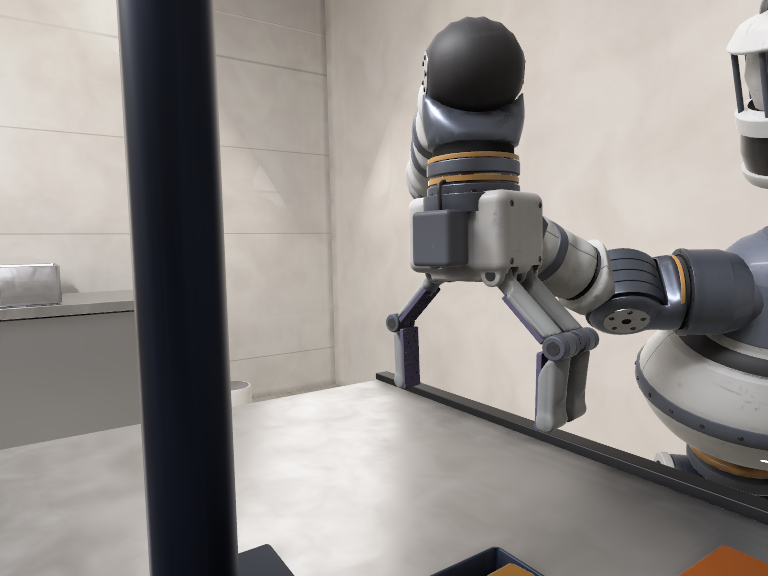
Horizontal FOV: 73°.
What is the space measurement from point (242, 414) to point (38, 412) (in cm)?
219.3

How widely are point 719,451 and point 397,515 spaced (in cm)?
54.0

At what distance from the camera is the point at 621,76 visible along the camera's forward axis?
79.09 inches

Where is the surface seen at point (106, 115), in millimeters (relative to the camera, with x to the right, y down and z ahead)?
(-1700, -1056, 3189)

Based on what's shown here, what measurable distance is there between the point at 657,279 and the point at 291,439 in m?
0.523

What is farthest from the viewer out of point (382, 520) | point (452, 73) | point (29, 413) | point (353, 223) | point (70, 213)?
point (353, 223)

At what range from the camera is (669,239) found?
1.893m

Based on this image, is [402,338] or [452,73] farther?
[402,338]

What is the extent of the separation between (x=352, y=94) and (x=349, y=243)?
1.054 meters

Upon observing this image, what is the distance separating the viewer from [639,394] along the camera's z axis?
2.026 metres

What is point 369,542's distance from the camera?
1.359 ft

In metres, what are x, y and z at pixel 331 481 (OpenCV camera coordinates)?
(-0.053, 0.195, 0.524)

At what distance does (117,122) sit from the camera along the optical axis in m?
3.224

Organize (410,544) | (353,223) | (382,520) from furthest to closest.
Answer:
(353,223)
(382,520)
(410,544)

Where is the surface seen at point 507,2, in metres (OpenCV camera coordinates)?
(0.583, -1.348, 2.459)

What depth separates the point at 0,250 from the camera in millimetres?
2938

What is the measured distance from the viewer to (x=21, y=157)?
2.967 metres

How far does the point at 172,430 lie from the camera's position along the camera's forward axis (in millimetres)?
268

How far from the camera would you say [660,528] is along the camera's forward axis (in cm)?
42.6

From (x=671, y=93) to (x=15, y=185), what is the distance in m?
3.310

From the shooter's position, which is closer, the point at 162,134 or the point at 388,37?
the point at 162,134

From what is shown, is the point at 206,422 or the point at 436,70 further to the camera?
the point at 436,70

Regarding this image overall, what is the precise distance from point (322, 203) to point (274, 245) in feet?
1.682
